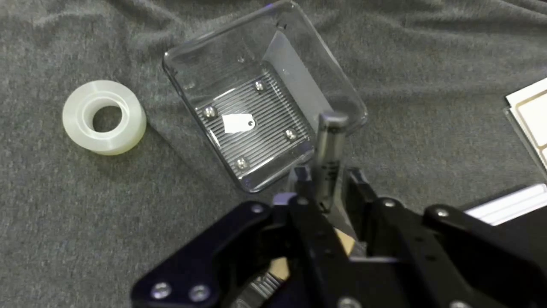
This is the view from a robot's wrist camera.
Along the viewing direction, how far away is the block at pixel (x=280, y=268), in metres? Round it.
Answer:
0.22
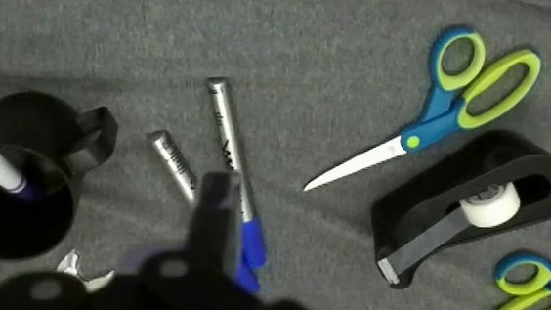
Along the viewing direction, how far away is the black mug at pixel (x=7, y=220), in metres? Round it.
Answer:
0.49
